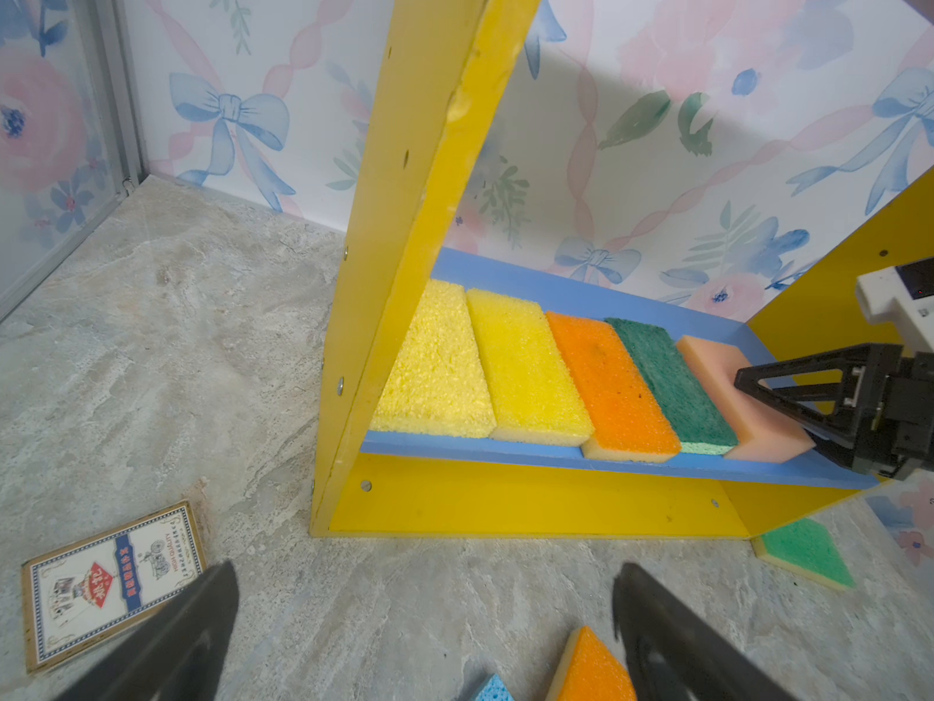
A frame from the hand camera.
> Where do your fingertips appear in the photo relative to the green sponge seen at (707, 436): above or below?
The fingertips appear below the green sponge seen at (707, 436) in the photo.
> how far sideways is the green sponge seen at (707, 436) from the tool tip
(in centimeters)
The TCP must translate sideways to align with the green sponge seen at (707, 436), by 21 cm to the right.
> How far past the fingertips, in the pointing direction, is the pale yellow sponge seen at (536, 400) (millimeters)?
To be level with the pale yellow sponge seen at (536, 400), the gripper must still advance 152 mm.
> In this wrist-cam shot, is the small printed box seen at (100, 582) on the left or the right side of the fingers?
To line up with the small printed box seen at (100, 582), the gripper must shift left.
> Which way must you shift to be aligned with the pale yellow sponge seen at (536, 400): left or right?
Compared with the jaws, the pale yellow sponge seen at (536, 400) is off to the right.
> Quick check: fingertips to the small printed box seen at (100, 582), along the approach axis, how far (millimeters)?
Projected onto the approach axis, the distance from the fingertips to the small printed box seen at (100, 582) comes to 97 mm.
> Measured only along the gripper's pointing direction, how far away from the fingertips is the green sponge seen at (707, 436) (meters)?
The green sponge seen at (707, 436) lies ahead of the gripper tips, along the gripper axis, by 0.17 m.
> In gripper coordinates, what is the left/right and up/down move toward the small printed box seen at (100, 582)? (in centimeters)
To line the gripper up with the small printed box seen at (100, 582) in its own frame, it should move 19 cm to the left and 13 cm down.
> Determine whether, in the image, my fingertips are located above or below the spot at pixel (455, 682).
The fingertips appear above the spot at pixel (455, 682) in the image.
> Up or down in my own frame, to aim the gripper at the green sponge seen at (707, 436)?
For pointing at the green sponge seen at (707, 436), the required vertical shift in gripper coordinates is down.
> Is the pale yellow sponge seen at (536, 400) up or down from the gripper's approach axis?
To aim directly at the pale yellow sponge seen at (536, 400), the end effector must shift, in its own frame, down.
